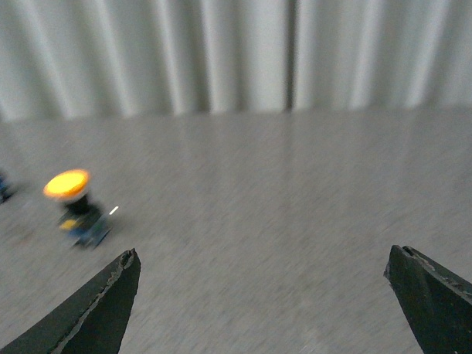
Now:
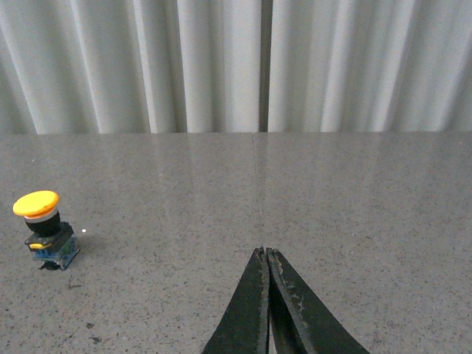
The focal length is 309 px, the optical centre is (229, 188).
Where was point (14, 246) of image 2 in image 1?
[49, 224]
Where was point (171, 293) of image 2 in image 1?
[200, 269]
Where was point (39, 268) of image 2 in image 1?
[73, 246]
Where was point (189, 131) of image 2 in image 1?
[214, 111]
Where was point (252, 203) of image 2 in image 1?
[280, 182]
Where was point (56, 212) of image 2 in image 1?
[87, 192]
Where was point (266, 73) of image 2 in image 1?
[293, 49]
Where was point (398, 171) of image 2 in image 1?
[436, 148]
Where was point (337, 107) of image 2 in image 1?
[369, 82]
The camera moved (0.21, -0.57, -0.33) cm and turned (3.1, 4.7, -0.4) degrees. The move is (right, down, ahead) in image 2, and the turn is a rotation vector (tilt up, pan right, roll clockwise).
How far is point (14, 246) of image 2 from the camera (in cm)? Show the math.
In image 1: (49, 224)
Lens distortion: small
Corrected for the turn = (49, 224) rotated by (-3.1, -4.7, 0.4) degrees = (11, 242)
Shift in y = 242 - 246 = -4 px, too small to triangulate
Depth ≈ 34.7 cm
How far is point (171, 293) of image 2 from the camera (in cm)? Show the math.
In image 1: (200, 269)
Lens distortion: small
Corrected for the turn = (200, 269) rotated by (-3.1, -4.7, 0.4) degrees = (173, 288)
Shift in y = 288 - 293 = -5 px, too small to triangulate
Depth ≈ 28.7 cm
